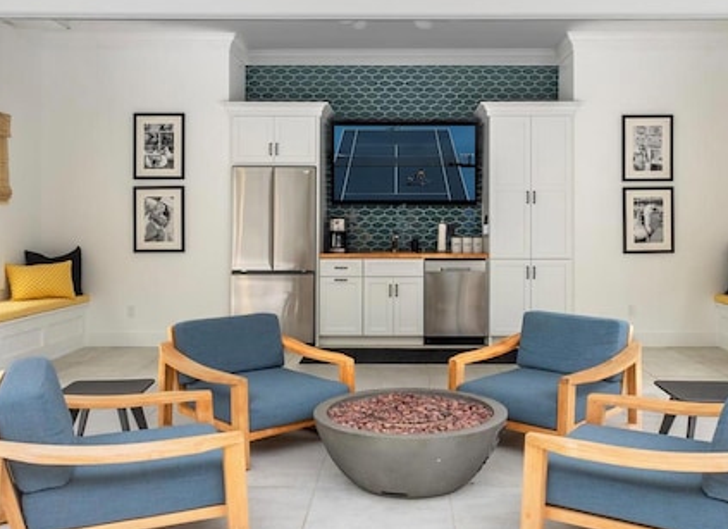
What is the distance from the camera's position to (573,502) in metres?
2.57

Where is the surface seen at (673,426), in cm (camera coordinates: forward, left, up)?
(423, -184, -96)

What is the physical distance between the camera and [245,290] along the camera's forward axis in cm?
709

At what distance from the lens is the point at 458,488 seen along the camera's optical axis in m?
3.20

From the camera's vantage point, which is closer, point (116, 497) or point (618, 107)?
point (116, 497)

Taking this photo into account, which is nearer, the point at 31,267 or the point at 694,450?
the point at 694,450

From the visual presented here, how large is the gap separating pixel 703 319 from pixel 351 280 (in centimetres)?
351

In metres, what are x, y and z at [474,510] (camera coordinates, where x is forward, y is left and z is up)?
(3.03, -0.46, -1.02)

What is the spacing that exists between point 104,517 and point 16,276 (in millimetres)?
4756

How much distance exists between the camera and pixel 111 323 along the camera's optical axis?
7.31m

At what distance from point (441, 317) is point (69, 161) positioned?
3984 millimetres

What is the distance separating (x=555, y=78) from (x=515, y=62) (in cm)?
45

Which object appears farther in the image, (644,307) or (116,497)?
(644,307)

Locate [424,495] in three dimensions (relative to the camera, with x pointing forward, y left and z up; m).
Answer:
(3.11, -0.26, -0.98)

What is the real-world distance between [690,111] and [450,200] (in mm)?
2549

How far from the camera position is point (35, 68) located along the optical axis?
713cm

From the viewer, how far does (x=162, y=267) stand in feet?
23.8

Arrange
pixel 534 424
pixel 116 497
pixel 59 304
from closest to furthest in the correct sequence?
pixel 116 497 → pixel 534 424 → pixel 59 304

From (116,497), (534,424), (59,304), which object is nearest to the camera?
(116,497)

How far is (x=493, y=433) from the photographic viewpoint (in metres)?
3.09

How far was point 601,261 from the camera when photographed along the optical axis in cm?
706

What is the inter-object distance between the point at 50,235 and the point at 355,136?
3191 mm

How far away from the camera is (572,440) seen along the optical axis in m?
2.51
